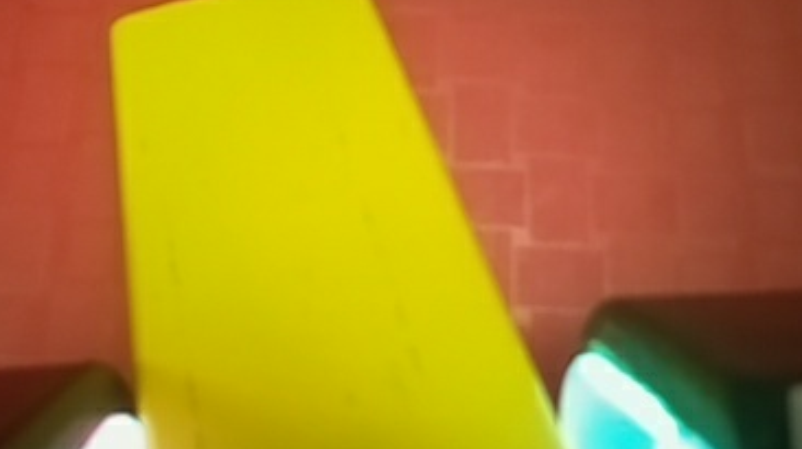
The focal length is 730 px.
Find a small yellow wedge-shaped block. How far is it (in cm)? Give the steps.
Pixel: (347, 417)
Edges: (134, 341), (480, 252)
Size in the image = sqrt((480 - 134)^2 + (341 - 252)^2) = 357 px
Real size ≈ 3.0 cm
Distance = focal length * real size / size in the image = 730 * 3.0 / 357 = 6.1 cm
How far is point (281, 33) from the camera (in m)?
0.072
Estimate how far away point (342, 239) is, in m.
0.063
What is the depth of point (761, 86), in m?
0.080
